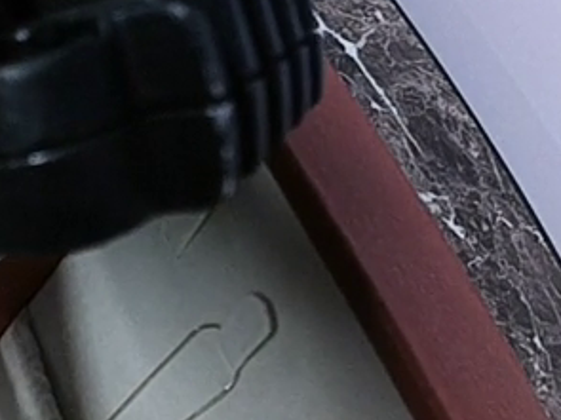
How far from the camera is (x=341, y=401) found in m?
0.10

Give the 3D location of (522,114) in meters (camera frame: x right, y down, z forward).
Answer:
(0.197, -0.078, 0.504)

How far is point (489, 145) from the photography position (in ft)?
1.67

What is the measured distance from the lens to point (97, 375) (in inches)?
5.98

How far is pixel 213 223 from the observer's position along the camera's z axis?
0.389 feet

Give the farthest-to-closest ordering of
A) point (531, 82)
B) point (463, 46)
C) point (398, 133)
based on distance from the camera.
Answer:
point (463, 46), point (531, 82), point (398, 133)

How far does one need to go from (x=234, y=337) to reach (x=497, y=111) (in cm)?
46.1

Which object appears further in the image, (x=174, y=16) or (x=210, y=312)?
(x=210, y=312)

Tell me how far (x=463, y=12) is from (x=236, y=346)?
19.28 inches

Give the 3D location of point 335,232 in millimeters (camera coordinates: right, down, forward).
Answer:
(8, 3, 92)

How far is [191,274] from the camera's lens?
0.12 metres

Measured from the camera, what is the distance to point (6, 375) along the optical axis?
7.10 inches

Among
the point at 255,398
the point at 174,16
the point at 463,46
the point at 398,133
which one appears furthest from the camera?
the point at 463,46

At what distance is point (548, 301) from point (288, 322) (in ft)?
1.26

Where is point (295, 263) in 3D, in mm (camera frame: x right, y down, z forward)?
(2, 9, 105)

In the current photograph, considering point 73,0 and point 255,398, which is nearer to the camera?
point 73,0

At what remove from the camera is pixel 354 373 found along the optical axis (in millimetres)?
98

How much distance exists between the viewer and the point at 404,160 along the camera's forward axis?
44.7 centimetres

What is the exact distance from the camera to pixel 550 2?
0.46 metres

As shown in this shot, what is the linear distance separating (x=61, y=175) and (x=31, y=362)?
0.507 feet

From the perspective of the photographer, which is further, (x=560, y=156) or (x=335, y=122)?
(x=560, y=156)

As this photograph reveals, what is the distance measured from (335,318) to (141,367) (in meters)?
0.06
